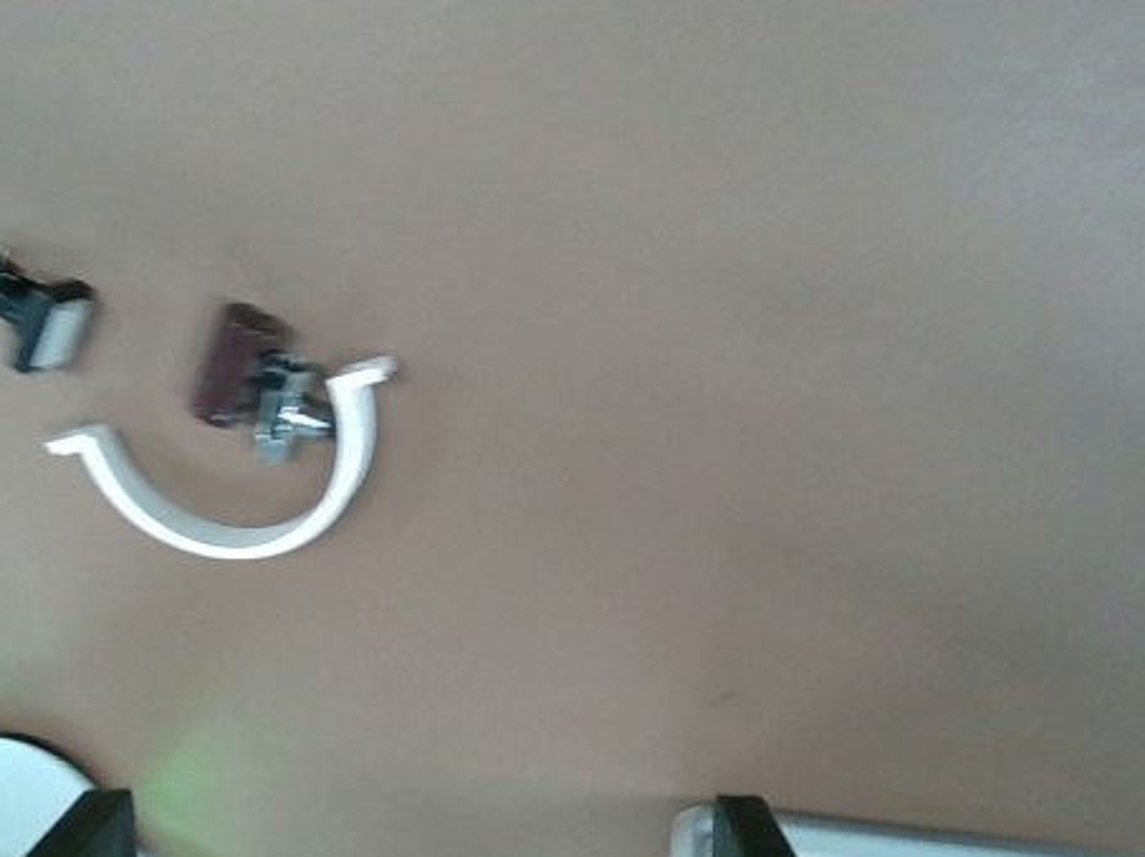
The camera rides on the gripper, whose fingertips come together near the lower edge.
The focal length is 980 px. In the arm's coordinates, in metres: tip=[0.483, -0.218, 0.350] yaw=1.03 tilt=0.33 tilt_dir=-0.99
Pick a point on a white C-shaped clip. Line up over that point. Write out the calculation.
White C-shaped clip: pixel (99, 443)
Spot straight below the gripper: (569, 337)
Error right in the picture ≈ -0.257 m
Error up in the picture ≈ -0.062 m
Picture right, in the arm's axes = (cos(yaw), sin(yaw)) = (cos(1.03), sin(1.03)) = (0.515, 0.857)
Picture up, in the arm's axes = (-sin(yaw), cos(yaw)) = (-0.857, 0.515)
Move = error right · picture right + error up · picture up = -0.257 · (0.515, 0.857) + (-0.062) · (-0.857, 0.515) = (-0.079, -0.252) m
Goal = tip + move = (0.483, -0.218) + (-0.079, -0.252) = (0.404, -0.470) m
Length of the move = √((-0.079)² + (-0.252)²) = 0.264 m
Already lined up (within 0.02 m)? 0.264 ≥ 0.02, so no
